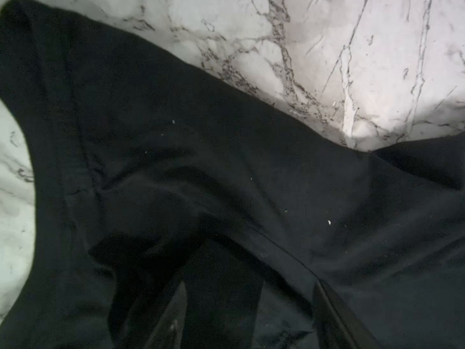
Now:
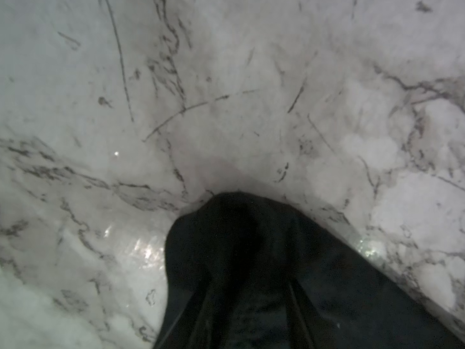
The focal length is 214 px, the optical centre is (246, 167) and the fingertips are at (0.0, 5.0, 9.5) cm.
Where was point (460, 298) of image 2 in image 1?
[286, 81]
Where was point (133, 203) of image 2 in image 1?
out of view
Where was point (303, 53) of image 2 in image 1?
out of view
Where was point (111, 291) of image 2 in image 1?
out of view
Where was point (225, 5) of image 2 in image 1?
out of view
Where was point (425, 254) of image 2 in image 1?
[235, 44]
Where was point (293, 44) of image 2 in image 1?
out of view
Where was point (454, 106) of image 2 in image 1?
out of view
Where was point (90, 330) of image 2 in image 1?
out of view
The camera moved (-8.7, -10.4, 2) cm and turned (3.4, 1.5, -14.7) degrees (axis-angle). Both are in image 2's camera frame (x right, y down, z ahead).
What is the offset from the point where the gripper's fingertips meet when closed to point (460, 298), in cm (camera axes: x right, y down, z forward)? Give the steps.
In image 1: (286, 81)
Lens distortion: small
With the camera's turn undone = (286, 81) rotated by (-3.4, -1.5, 14.7) degrees = (298, 108)
Parallax in y = 108 − 298 = -190 px
Pixels from centre = 108 − 167 = -59 px
Depth = (focal length × move down − pixels from centre × move ahead) ÷ parallax = (214 × (-10.4) − (-59) × 2) ÷ (-190) = (-2225.6 − (-118)) ÷ (-190) = -2107.6 ÷ (-190) = 11.1 cm
Right of the camera ≈ 11.1 cm
Down from the camera ≈ 6.4 cm
Offset = (right, down, depth) − fingertips = (11.1, 6.4, 11.1) − (0.0, 5.0, 9.5) = (11.1, 1.4, 1.6) cm
Is that point where the fingertips would close? no
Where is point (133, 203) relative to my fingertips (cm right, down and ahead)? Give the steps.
In image 1: out of view, so can't triangulate
Depth by eye ≈ 9.6 cm
Right of the camera = (x − centre x) × depth ÷ focal length = (133 − 246) × 9.6 ÷ 214 = -5.1 cm
Down from the camera = (y − centre y) × depth ÷ focal length = (203 − 167) × 9.6 ÷ 214 = 1.6 cm
Offset = (right, down, depth) − fingertips = (-5.1, 1.6, 9.6) − (0.0, 5.0, 9.5) = (-5.1, -3.4, 0.1) cm
Is that point where the fingertips would close? no
